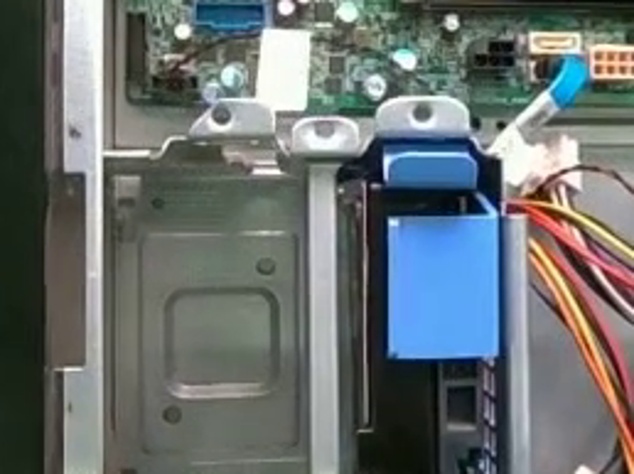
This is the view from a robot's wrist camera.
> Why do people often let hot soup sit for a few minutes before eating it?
They let it cool so that it doesn't burn their mouth.
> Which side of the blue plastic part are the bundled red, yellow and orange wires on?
The right side
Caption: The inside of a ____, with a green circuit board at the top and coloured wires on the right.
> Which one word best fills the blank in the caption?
Computer
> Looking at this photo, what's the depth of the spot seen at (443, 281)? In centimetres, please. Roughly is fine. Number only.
18
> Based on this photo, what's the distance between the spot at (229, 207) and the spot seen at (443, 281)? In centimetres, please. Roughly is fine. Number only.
16
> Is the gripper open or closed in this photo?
The gripper can't be clearly seen here, so there's no way to tell whether it is open or closed.
